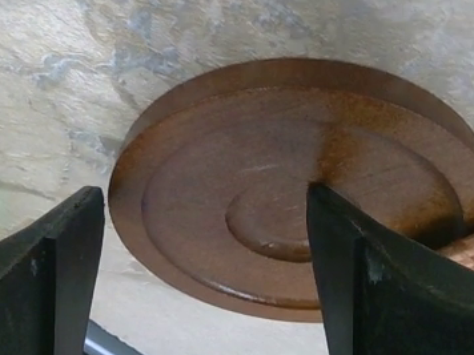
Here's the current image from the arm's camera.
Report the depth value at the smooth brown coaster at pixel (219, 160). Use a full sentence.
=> The camera is separated from the smooth brown coaster at pixel (219, 160) by 135 mm.
